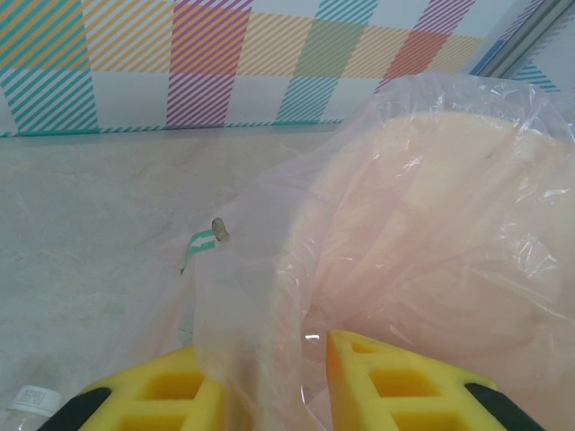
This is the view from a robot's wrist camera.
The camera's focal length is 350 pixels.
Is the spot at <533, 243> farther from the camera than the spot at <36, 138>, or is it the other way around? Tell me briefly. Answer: The more distant is the spot at <36, 138>.
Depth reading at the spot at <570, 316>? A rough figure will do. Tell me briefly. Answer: 22 centimeters.
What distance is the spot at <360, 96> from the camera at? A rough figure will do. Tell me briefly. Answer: 61 centimeters.
